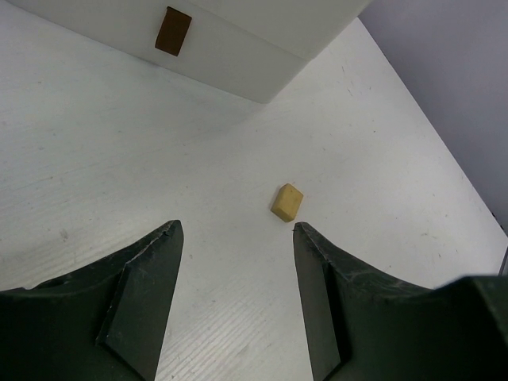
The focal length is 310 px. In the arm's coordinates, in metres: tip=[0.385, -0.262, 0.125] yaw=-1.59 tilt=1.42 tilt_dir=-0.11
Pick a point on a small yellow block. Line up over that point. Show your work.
Small yellow block: at (288, 200)
Where the gripper would land: (167, 275)
Offset right in the image ≈ 0.104 m
Offset up in the image ≈ 0.084 m
Image right, in the arm's axes = (cos(yaw), sin(yaw)) = (cos(-1.59), sin(-1.59)) = (-0.019, -1.000)
Image up, in the arm's axes = (-sin(yaw), cos(yaw)) = (1.000, -0.019)
Move = offset right × image right + offset up × image up = 0.104 × (-0.019, -1.000) + 0.084 × (1.000, -0.019) = (0.082, -0.106) m
New position = tip + move = (0.385, -0.262) + (0.082, -0.106) = (0.467, -0.368) m
Distance to move = √(0.082² + (-0.106)²) = 0.134 m
Lined up before moving (within 0.02 m)? 0.134 ≥ 0.02, so no
